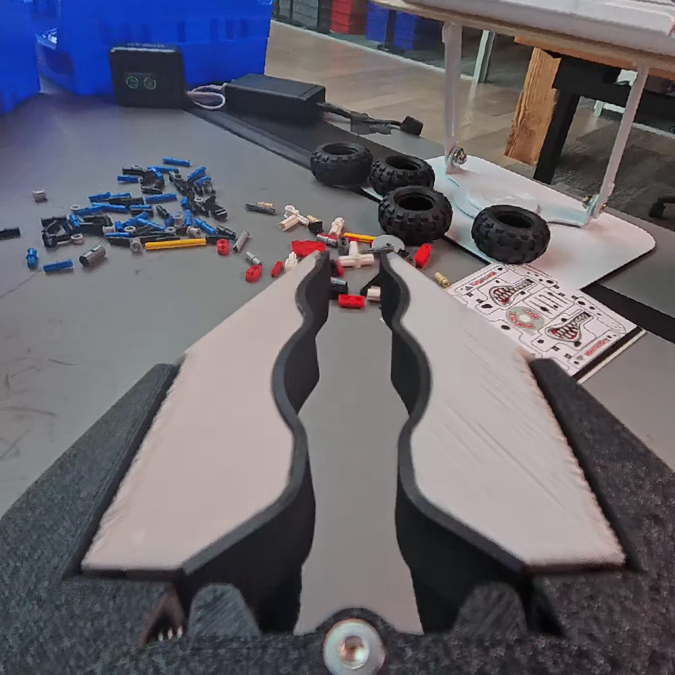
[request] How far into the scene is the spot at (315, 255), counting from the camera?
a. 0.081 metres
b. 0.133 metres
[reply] b
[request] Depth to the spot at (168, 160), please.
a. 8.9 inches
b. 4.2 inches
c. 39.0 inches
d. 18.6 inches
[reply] d
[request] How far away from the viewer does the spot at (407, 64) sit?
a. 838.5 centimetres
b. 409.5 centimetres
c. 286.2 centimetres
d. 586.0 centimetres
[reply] b
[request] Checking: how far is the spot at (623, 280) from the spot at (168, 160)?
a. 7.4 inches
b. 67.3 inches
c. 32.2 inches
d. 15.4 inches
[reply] d
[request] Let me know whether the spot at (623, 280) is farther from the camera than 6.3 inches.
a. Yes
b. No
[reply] a
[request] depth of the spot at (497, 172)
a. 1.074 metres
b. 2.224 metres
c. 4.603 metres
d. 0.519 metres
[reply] d
